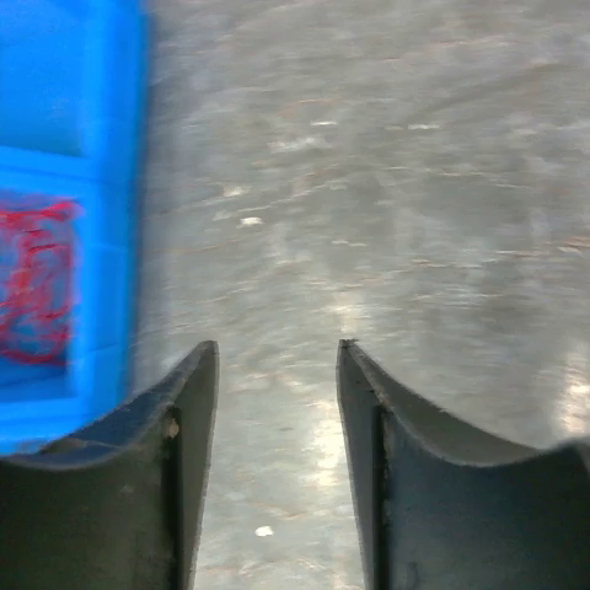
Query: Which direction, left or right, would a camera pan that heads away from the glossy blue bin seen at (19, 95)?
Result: right
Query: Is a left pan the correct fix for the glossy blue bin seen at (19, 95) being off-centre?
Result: yes
